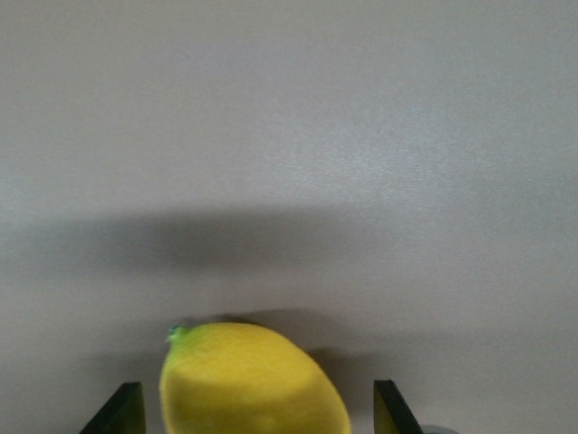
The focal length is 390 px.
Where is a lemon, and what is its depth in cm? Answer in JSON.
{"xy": [255, 415], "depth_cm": 14.1}
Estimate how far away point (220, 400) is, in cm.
14.4
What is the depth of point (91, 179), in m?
0.18
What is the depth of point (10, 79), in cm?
18.2
